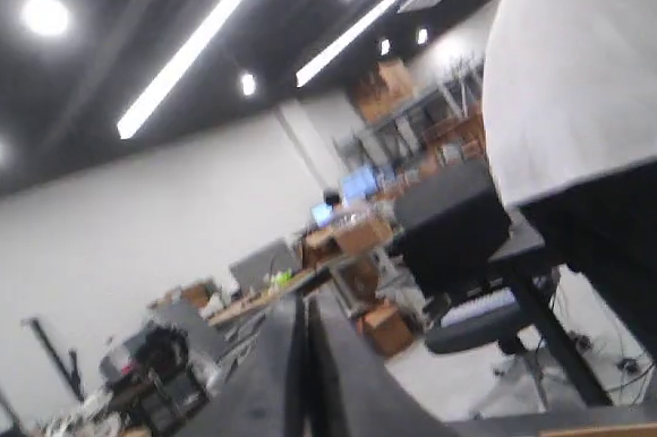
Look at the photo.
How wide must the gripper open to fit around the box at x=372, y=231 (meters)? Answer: 0.202 meters
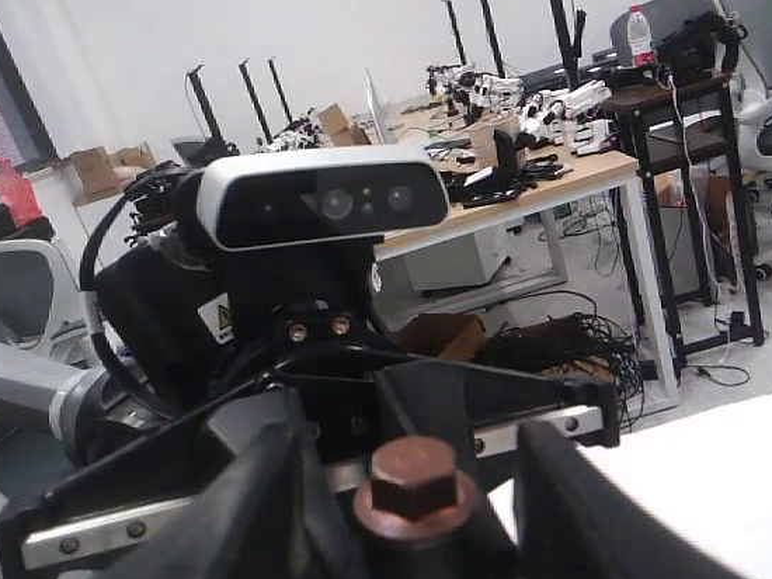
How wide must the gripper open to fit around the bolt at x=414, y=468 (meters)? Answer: 0.014 meters
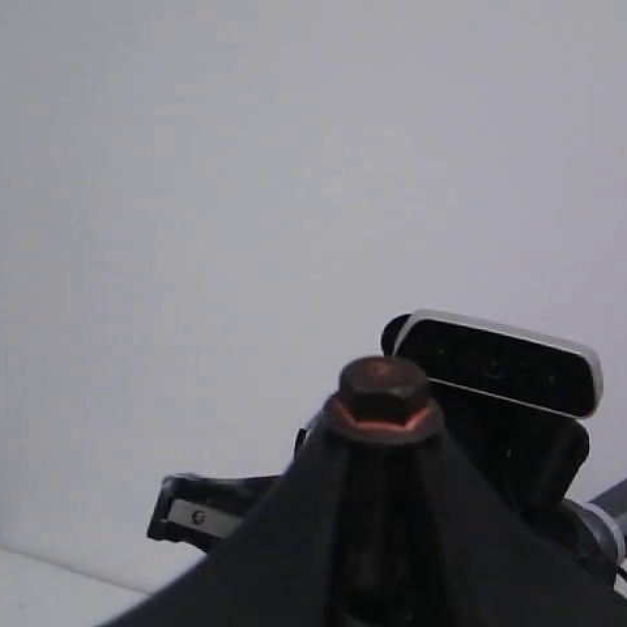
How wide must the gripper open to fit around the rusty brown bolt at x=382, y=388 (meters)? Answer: 0.016 meters
